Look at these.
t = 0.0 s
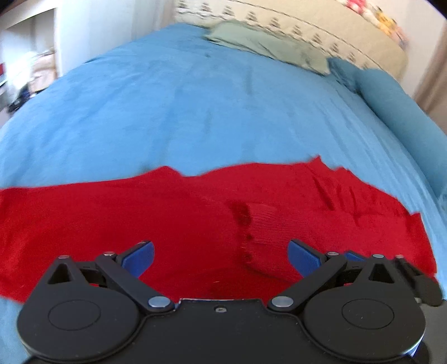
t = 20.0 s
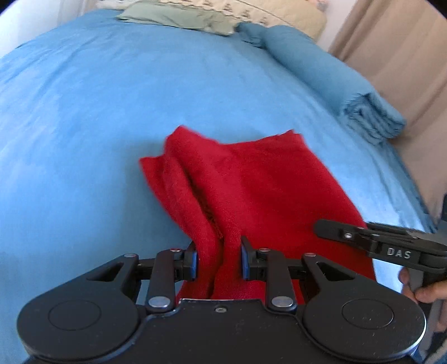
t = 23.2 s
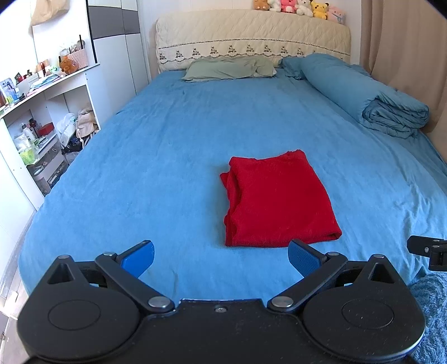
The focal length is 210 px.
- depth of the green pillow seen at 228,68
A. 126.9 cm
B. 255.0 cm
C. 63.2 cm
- A
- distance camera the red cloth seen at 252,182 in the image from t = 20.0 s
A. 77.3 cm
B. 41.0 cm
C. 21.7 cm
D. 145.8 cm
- C
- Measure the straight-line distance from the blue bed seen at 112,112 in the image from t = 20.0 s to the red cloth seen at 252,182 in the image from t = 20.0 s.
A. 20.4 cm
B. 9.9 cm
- A
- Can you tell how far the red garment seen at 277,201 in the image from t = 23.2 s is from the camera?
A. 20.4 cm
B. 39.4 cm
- B
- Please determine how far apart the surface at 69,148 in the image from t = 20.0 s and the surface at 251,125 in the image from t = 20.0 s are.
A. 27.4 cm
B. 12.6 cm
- A
